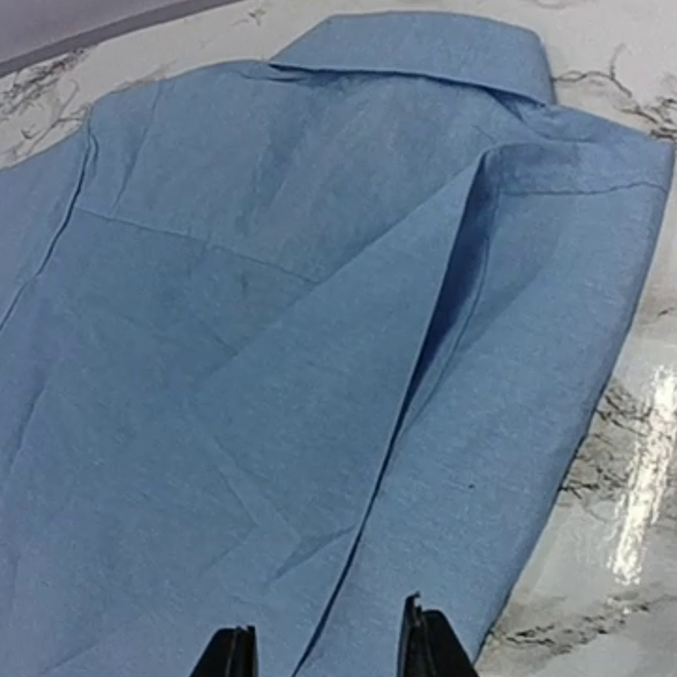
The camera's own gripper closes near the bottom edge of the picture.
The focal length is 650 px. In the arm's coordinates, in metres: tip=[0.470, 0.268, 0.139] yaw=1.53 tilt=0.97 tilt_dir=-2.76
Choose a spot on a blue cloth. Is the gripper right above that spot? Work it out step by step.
Blue cloth: at (270, 344)
Where the gripper would land: (500, 610)
Error right in the picture ~ -0.080 m
Error up in the picture ~ 0.107 m
Picture right, in the arm's axes = (cos(yaw), sin(yaw)) = (cos(1.53), sin(1.53)) = (0.041, 0.999)
Picture up, in the arm's axes = (-sin(yaw), cos(yaw)) = (-0.999, 0.041)
Move = error right * picture right + error up * picture up = -0.080 * (0.041, 0.999) + 0.107 * (-0.999, 0.041) = (-0.110, -0.076) m
New position = tip + move = (0.470, 0.268) + (-0.110, -0.076) = (0.360, 0.192) m
Distance to move = sqrt((-0.110)**2 + (-0.076)**2) = 0.134 m
Lined up (within 0.02 m)? 0.134 >= 0.02, so no
